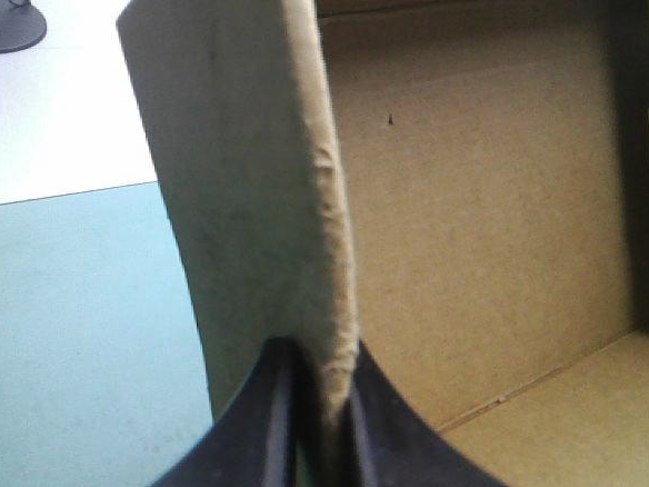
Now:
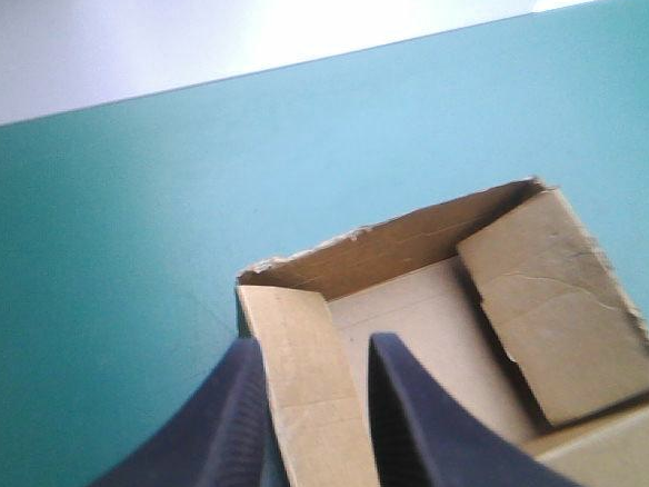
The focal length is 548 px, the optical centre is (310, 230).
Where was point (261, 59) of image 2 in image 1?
[72, 184]
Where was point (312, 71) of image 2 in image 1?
[135, 198]
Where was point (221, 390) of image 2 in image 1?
on the gripper
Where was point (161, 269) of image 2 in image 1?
out of view
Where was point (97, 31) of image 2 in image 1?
out of view
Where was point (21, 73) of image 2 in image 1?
out of view
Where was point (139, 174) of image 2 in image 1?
out of view
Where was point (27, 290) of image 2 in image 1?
out of view
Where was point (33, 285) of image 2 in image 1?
out of view
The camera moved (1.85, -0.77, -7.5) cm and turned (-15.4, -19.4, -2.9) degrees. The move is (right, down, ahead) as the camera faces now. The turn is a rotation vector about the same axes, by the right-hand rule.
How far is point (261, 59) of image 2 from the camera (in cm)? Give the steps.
Match in image 1: (72, 184)
Lens distortion: small
Corrected for the turn = (72, 184) rotated by (15.4, 19.4, 2.9) degrees = (270, 30)
Shift in y = 30 − 59 = -29 px
Pixels from centre = 30 − 230 = -200 px
Depth = (focal length × move down − pixels from centre × move ahead) / shift = (548 × (-0.77) − (-200) × (-7.5)) / (-29) = (-421.96 − 1500) / (-29) = -1921.96 / (-29) = 66.3 cm
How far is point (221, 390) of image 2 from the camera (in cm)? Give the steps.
Match in image 1: it moves with the camera, so can't triangulate
Estimated depth ≈ 9.2 cm
